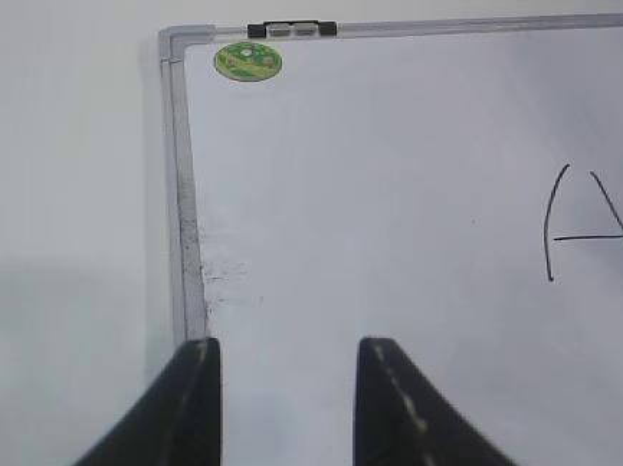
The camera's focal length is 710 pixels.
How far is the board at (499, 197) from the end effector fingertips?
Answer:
0.385 meters
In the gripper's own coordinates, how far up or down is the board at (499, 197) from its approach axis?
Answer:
down by 0.091 meters
